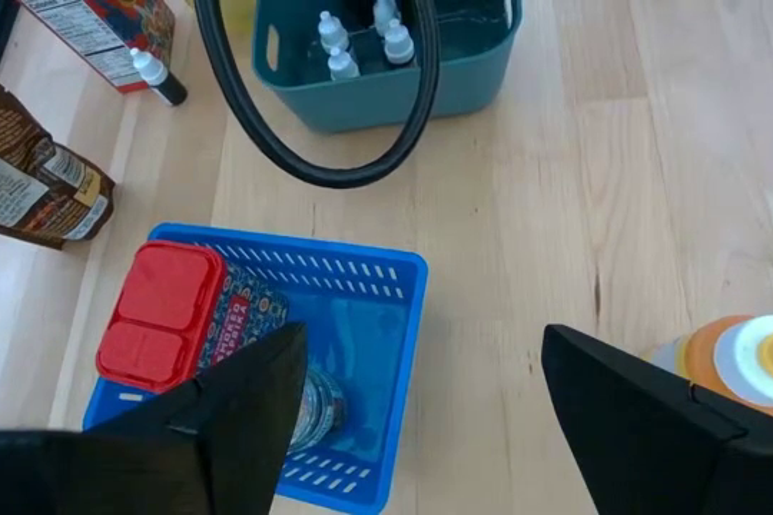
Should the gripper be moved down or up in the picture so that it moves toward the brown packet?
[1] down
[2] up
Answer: 2
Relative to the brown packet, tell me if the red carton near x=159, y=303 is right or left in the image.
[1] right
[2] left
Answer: 1
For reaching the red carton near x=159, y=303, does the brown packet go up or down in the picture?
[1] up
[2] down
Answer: 2
